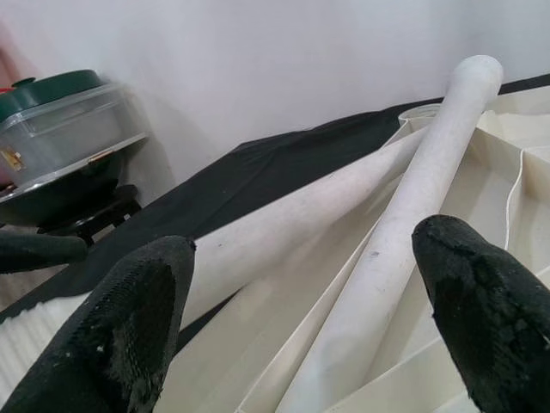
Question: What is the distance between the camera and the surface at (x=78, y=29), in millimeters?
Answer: 838

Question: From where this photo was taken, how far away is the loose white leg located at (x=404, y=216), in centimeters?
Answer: 21.8

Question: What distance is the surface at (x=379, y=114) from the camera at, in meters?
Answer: 0.552

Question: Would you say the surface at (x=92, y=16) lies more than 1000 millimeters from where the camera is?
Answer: no

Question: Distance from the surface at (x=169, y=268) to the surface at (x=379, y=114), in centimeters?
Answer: 53.1

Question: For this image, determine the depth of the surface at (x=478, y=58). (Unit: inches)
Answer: 12.9

